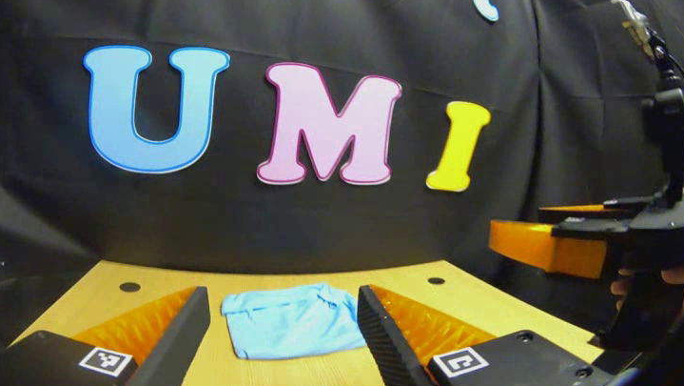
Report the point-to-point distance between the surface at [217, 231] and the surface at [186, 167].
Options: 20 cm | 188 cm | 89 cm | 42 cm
20 cm
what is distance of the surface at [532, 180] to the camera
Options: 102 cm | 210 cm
102 cm
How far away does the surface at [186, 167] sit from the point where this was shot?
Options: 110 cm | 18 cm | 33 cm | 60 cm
60 cm
